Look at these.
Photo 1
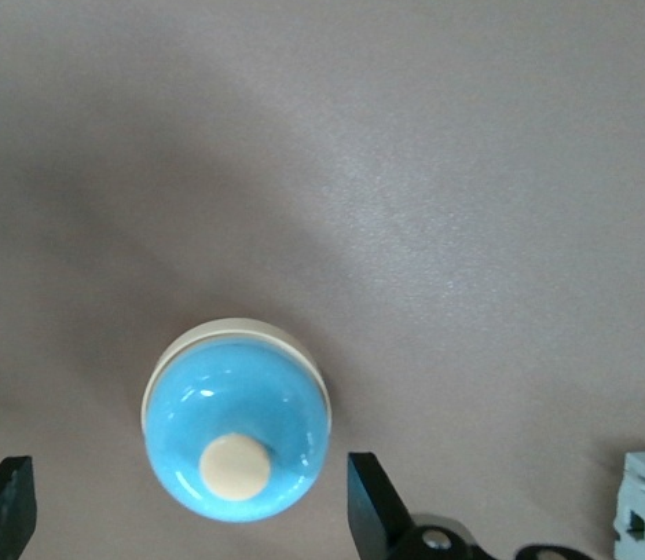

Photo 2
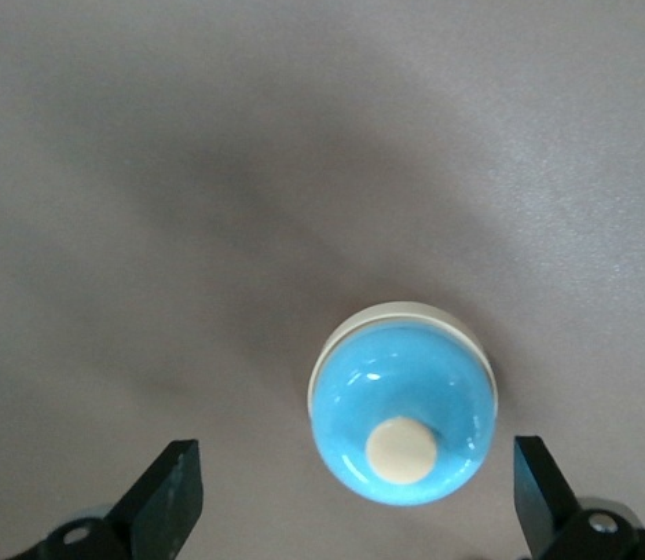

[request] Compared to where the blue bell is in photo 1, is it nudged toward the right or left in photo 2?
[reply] right
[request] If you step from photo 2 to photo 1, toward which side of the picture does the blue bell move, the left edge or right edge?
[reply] left edge
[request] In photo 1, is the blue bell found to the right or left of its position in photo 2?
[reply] left
